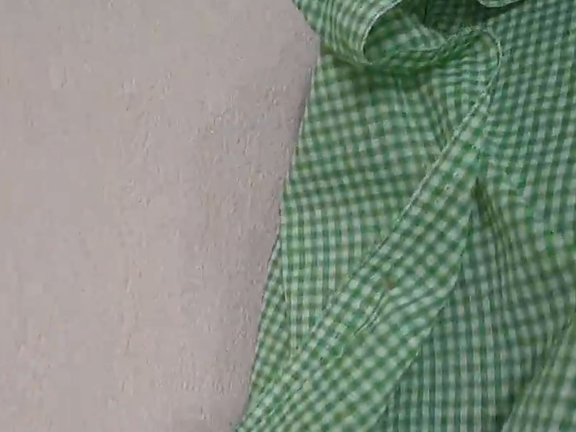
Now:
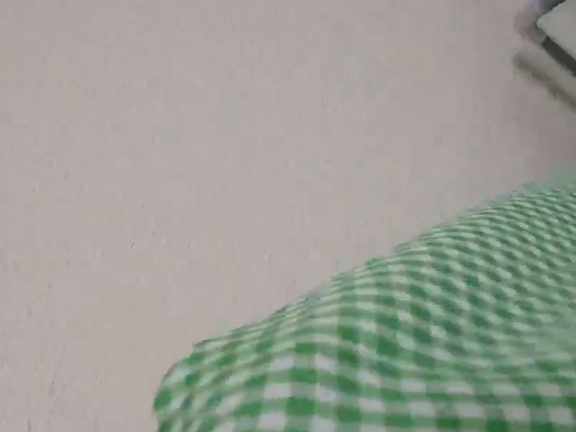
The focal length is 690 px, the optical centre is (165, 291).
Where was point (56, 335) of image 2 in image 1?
out of view
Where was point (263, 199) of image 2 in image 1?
out of view
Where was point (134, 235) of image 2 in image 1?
out of view
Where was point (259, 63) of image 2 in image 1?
out of view
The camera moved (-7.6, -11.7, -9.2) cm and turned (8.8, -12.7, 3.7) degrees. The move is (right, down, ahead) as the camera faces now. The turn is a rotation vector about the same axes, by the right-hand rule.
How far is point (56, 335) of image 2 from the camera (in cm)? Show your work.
Match in image 1: out of view, so can't triangulate
Estimated depth ≈ 38.4 cm
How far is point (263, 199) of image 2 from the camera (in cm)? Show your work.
Match in image 1: out of view, so can't triangulate
Estimated depth ≈ 45.2 cm
